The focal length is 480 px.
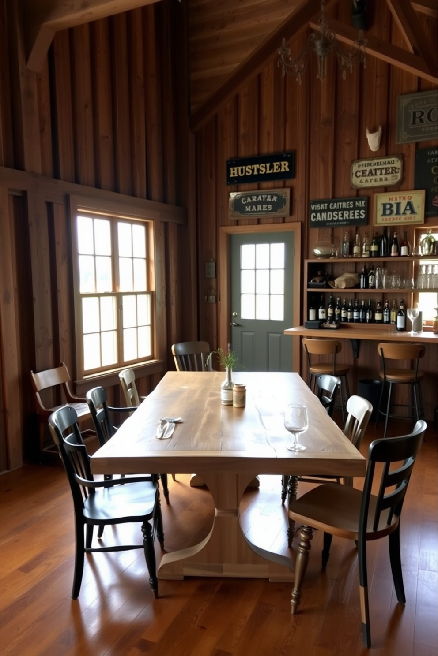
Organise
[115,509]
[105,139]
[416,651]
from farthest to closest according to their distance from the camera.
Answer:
[105,139] > [115,509] > [416,651]

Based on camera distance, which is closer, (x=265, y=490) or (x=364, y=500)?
(x=364, y=500)

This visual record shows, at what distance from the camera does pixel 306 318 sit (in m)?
5.67

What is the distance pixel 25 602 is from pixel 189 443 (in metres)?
1.15

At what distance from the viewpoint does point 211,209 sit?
20.5ft

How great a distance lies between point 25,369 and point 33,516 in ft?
4.42

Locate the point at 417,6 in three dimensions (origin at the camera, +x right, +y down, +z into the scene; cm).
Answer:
(203, -328, 485)

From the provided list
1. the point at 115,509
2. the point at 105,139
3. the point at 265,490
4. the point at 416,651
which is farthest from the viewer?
the point at 105,139

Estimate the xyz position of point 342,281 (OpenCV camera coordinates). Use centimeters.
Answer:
(139, -52, 534)

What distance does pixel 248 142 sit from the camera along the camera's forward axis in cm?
593

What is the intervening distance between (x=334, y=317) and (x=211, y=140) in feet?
9.08

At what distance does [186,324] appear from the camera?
20.8ft

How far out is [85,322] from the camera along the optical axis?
4.78 metres

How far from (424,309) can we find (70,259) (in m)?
3.81

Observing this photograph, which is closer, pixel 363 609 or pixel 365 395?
pixel 363 609

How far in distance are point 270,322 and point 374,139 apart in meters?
2.40

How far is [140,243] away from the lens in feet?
18.3

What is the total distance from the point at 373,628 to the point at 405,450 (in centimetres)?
86

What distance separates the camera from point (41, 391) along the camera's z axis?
13.9 ft

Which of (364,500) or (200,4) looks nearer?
(364,500)

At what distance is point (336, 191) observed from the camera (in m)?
5.51

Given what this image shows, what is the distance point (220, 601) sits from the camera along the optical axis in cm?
233

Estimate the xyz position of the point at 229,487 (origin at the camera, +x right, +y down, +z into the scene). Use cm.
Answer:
(5, 81, 241)
